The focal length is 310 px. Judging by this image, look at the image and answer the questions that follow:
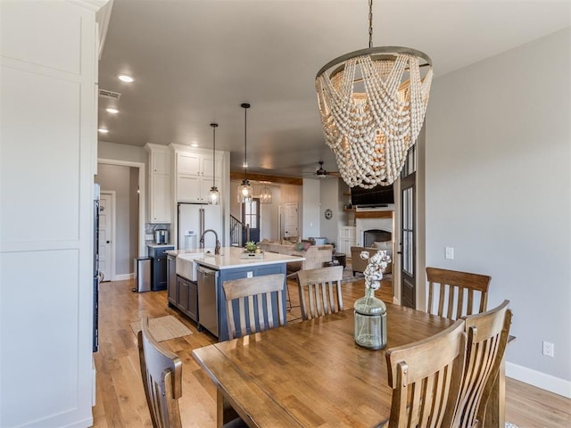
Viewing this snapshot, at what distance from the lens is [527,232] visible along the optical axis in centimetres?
266

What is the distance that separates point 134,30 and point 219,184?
441 centimetres

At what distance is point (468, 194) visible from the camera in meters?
3.06

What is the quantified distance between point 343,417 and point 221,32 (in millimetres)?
2699

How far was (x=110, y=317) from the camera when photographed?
14.4ft

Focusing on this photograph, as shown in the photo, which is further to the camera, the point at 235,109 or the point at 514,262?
the point at 235,109

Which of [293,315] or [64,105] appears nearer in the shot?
[64,105]

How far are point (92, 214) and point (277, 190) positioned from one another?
11071 millimetres

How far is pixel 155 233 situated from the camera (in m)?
6.30

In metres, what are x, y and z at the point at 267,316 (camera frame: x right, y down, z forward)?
(-0.12, 0.67, 2.00)

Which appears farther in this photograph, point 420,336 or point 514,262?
point 514,262

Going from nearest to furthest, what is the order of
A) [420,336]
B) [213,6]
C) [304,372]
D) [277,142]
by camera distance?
[304,372] < [420,336] < [213,6] < [277,142]

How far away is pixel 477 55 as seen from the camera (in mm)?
2852

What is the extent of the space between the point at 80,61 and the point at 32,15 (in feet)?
1.03

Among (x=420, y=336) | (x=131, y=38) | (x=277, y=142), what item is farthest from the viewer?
(x=277, y=142)

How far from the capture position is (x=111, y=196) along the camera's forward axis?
7.02 m

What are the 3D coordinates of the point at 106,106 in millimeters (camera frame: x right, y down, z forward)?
(-2436, -1464, 4156)

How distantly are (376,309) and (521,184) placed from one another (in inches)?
83.4

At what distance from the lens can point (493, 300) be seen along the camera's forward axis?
2.87 m

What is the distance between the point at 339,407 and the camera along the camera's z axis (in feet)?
3.56

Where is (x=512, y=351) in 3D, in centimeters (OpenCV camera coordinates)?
(204, 124, 275)

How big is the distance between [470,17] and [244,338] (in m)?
2.77

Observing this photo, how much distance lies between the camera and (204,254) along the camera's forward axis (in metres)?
4.39
